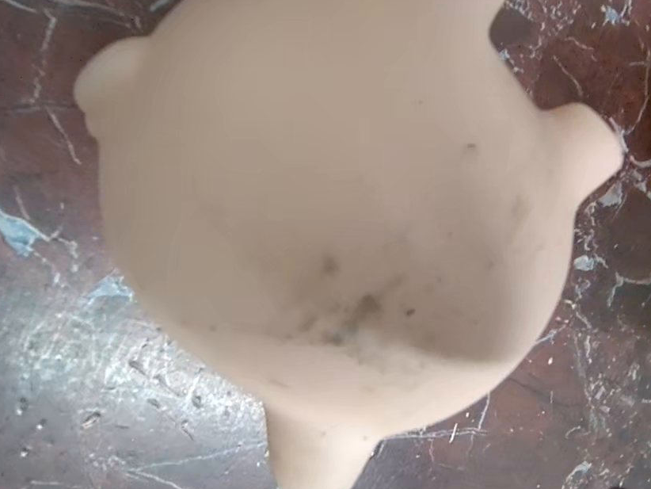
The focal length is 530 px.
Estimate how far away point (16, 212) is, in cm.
15.9
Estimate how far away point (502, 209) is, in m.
0.10
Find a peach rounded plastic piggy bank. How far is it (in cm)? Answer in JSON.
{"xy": [346, 188], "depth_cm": 8.8}
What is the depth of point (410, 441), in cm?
23.9
